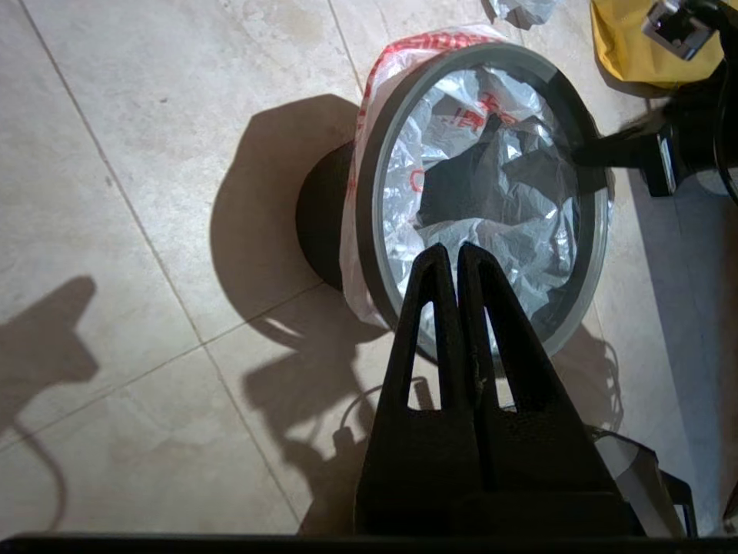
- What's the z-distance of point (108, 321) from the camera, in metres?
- 0.530 metres
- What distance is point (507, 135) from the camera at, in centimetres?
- 44.7 centimetres
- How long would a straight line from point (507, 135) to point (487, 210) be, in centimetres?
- 7.1 centimetres
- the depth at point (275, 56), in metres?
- 0.599 metres
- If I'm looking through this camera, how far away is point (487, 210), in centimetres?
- 47.2 centimetres
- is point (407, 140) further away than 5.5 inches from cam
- yes
